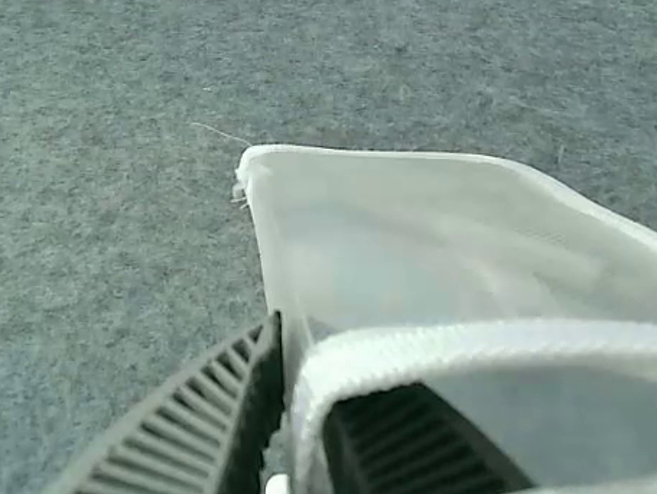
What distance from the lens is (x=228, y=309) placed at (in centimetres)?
24.1

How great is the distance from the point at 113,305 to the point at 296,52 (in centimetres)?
15.1

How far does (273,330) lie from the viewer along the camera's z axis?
135 mm

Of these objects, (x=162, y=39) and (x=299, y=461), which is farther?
(x=162, y=39)

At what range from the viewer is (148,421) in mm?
101

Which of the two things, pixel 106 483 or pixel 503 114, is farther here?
pixel 503 114

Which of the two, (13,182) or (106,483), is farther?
(13,182)

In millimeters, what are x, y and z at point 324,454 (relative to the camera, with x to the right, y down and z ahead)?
(-1, 33, 107)

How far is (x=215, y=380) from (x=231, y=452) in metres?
0.021

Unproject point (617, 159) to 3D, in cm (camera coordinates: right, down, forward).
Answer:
(12.3, -3.7, 27.2)

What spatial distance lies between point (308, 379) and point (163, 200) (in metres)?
0.177

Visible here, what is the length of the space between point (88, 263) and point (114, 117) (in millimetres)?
78

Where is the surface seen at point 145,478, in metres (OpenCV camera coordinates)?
(-0.024, 0.031, 0.089)

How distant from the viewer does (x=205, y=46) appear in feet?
1.055

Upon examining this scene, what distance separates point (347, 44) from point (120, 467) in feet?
0.867

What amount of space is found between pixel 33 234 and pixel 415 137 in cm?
16.1

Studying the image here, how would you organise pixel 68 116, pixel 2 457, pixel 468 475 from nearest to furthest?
1. pixel 468 475
2. pixel 2 457
3. pixel 68 116

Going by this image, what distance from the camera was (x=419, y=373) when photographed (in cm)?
10.6

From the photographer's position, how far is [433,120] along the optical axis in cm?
29.0

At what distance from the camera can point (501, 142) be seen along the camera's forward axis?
0.281m

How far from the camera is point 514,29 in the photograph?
319mm

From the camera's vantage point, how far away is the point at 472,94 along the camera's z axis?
0.297 m

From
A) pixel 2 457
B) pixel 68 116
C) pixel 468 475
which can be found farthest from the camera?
pixel 68 116
